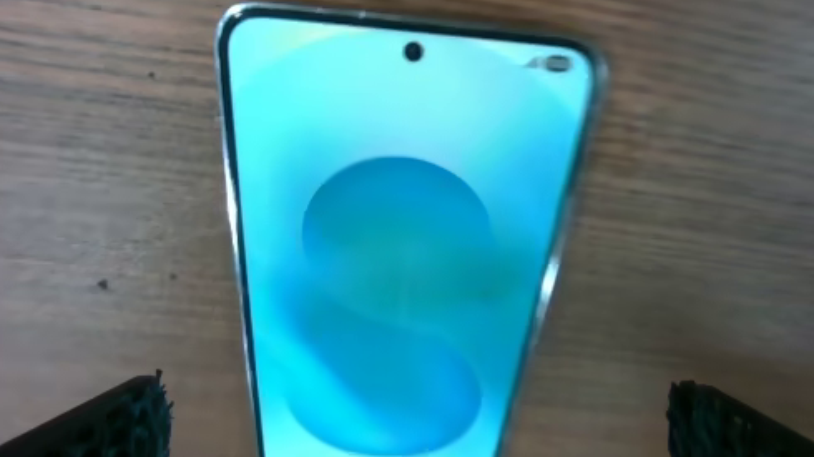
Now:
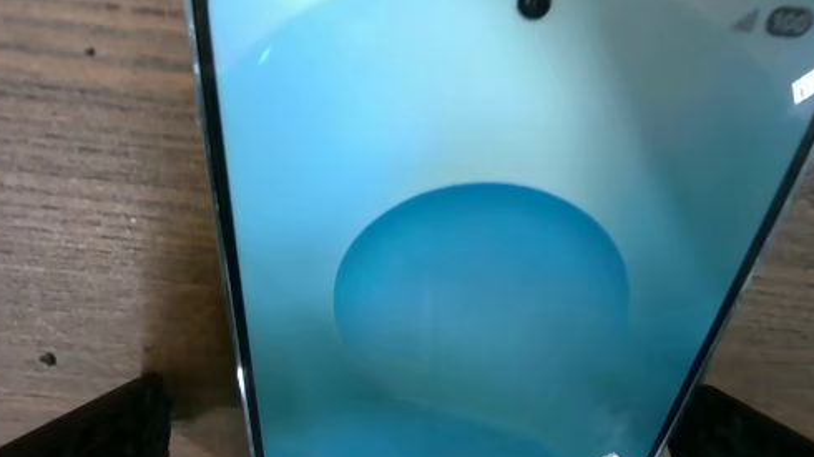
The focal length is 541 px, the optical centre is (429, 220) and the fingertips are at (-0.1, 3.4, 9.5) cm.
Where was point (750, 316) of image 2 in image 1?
[587, 253]
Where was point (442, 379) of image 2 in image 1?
[375, 290]
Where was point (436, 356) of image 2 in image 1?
[371, 269]
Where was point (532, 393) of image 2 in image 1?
[437, 301]
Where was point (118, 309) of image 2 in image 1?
[155, 248]
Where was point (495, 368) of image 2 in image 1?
[410, 282]
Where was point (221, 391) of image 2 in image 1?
[225, 307]
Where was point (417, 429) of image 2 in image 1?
[361, 329]
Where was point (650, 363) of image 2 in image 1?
[513, 278]
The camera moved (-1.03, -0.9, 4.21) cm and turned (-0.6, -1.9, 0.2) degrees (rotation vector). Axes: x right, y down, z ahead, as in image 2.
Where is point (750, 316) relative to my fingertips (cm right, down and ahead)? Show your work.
Match in image 1: (587, 253)
Lens distortion: small
Corrected for the turn = (587, 253) rotated by (0.6, 1.9, -0.2) degrees = (607, 247)
Disparity in x = 607 - 750 = -143 px
Pixels from centre = 607 - 429 = 178 px
Depth = (focal length * move right - pixels from centre * move ahead) / disparity = (541 * (-1.03) - 178 * 4.21) / (-143) = (-557.23 - 749.38) / (-143) = -1306.61 / (-143) = 9.1 cm
Right of the camera = (x - centre x) * depth / focal length = (750 - 429) * 9.1 / 541 = 5.4 cm
Down from the camera = (y - centre y) * depth / focal length = (316 - 220) * 9.1 / 541 = 1.6 cm
From the fingertips = (right, down, depth) - fingertips = (5.4, 1.6, 9.1) - (-0.1, 3.4, 9.5) = (5.5, -1.8, -0.4) cm
Would the fingertips close on that exact spot? no
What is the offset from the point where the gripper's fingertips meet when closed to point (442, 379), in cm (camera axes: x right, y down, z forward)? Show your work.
Match in image 1: (375, 290)
Lens distortion: small
Corrected for the turn = (375, 290) rotated by (0.6, 1.9, -0.2) degrees = (393, 284)
Disparity in y = 284 - 379 = -95 px
Pixels from centre = 284 - 220 = 64 px
Depth = (focal length * move down - pixels from centre * move ahead) / disparity = (541 * (-0.9) - 64 * 4.21) / (-95) = (-486.9 - 269.44) / (-95) = -756.34 / (-95) = 8.0 cm
Right of the camera = (x - centre x) * depth / focal length = (442 - 429) * 8.0 / 541 = 0.2 cm
Down from the camera = (y - centre y) * depth / focal length = (379 - 220) * 8.0 / 541 = 2.4 cm
From the fingertips = (right, down, depth) - fingertips = (0.2, 2.4, 8.0) - (-0.1, 3.4, 9.5) = (0.3, -1.0, -1.5) cm
Would the fingertips close on that exact spot? maybe
